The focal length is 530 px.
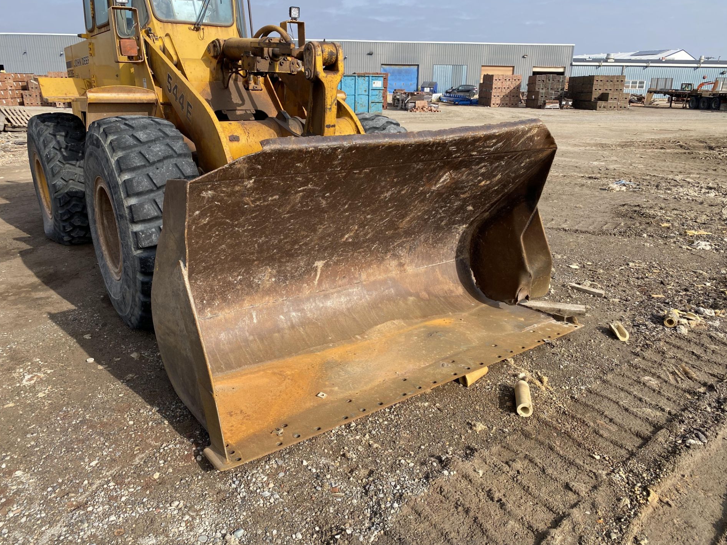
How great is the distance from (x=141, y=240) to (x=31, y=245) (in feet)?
11.1

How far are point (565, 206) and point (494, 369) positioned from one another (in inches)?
200

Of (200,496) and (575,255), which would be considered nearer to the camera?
(200,496)

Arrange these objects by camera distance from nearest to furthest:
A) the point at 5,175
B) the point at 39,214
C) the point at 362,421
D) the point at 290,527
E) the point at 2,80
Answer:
1. the point at 290,527
2. the point at 362,421
3. the point at 39,214
4. the point at 5,175
5. the point at 2,80

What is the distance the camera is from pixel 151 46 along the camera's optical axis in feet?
13.7

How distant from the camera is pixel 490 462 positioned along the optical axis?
243 cm

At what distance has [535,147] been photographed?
10.6 ft

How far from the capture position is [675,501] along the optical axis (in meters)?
2.20

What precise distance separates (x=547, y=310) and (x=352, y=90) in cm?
2104

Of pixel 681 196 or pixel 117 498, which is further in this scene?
pixel 681 196

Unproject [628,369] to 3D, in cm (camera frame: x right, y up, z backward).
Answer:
(163, -59, -325)

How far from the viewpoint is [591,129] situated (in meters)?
18.8

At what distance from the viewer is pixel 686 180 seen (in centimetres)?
915

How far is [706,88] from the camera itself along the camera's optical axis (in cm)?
4463

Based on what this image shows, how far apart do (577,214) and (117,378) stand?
6.05m

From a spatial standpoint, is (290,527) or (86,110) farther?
(86,110)

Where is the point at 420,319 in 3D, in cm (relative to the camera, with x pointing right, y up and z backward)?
(38, -32, -353)

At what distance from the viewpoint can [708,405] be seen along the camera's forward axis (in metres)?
2.86

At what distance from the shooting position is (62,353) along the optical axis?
3407mm

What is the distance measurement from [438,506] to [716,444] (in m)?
1.44

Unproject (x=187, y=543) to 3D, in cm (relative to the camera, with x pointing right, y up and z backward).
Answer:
(-66, -102, -199)

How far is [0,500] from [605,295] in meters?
4.21

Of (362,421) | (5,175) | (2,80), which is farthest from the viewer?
(2,80)
